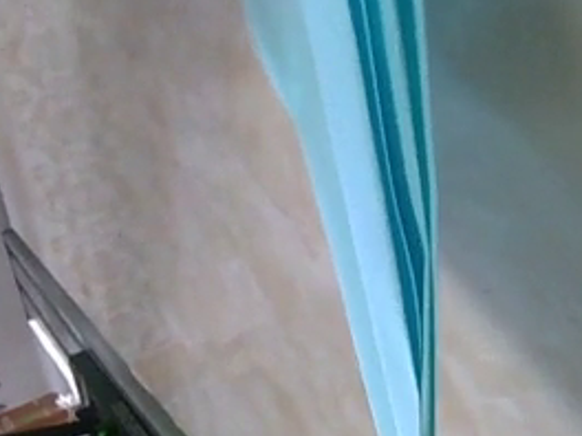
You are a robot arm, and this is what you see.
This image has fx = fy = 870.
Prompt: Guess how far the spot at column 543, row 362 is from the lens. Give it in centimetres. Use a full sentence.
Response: The range from the camera to the spot at column 543, row 362 is 12.2 cm.

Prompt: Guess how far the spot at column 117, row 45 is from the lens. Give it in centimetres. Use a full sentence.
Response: The range from the camera to the spot at column 117, row 45 is 26.8 cm.

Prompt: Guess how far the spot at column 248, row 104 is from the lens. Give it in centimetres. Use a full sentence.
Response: The range from the camera to the spot at column 248, row 104 is 19.2 cm.

